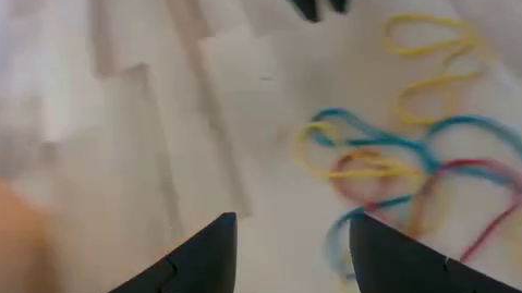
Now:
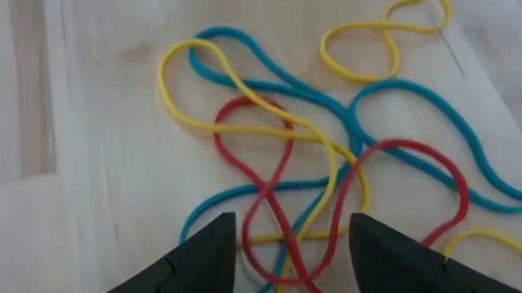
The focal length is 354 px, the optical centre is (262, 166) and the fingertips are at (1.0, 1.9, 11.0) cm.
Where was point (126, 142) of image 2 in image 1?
[287, 192]
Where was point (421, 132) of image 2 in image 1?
[478, 150]
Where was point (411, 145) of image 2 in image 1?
[470, 162]
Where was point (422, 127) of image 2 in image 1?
[479, 147]
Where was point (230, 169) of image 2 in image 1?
[350, 199]
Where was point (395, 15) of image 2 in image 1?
[447, 68]
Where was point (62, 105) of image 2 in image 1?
[247, 176]
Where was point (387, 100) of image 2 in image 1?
[450, 132]
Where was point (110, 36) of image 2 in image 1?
[262, 130]
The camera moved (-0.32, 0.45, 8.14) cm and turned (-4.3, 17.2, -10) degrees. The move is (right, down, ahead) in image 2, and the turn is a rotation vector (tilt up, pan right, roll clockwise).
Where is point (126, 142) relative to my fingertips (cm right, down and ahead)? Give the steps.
Same point in image 1: (287, 192)
Lens distortion: small
Corrected for the turn = (287, 192) rotated by (4.3, -17.2, 10) degrees = (177, 160)
Disparity in x = 177 - 126 = 51 px
Pixels from centre = 177 - 262 = -85 px
Depth = (focal length * move right - pixels from centre * move ahead) / disparity = (354 * (-0.32) - (-85) * 8.14) / 51 = (-113.28 - (-691.9)) / 51 = 578.62 / 51 = 11.3 cm
Right of the camera = (x - centre x) * depth / focal length = (126 - 262) * 11.3 / 354 = -4.3 cm
Down from the camera = (y - centre y) * depth / focal length = (142 - 166) * 11.3 / 354 = -0.8 cm
From the fingertips = (right, down, depth) - fingertips = (-4.3, -0.8, 11.3) - (1.0, 1.9, 11.0) = (-5.3, -2.7, 0.3) cm
Is that point where the fingertips would close? no
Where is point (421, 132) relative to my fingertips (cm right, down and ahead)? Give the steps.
Same point in image 1: (478, 150)
Lens distortion: small
Corrected for the turn = (478, 150) rotated by (4.3, -17.2, 10) degrees = (354, 152)
Disparity in x = 354 - 421 = -67 px
Pixels from centre = 354 - 262 = 92 px
Depth = (focal length * move right - pixels from centre * move ahead) / disparity = (354 * (-0.32) - 92 * 8.14) / (-67) = (-113.28 - 748.88) / (-67) = -862.16 / (-67) = 12.9 cm
Right of the camera = (x - centre x) * depth / focal length = (421 - 262) * 12.9 / 354 = 5.8 cm
Down from the camera = (y - centre y) * depth / focal length = (132 - 166) * 12.9 / 354 = -1.2 cm
From the fingertips = (right, down, depth) - fingertips = (5.8, -1.2, 12.9) - (1.0, 1.9, 11.0) = (4.8, -3.1, 1.9) cm
Is that point where the fingertips would close? no
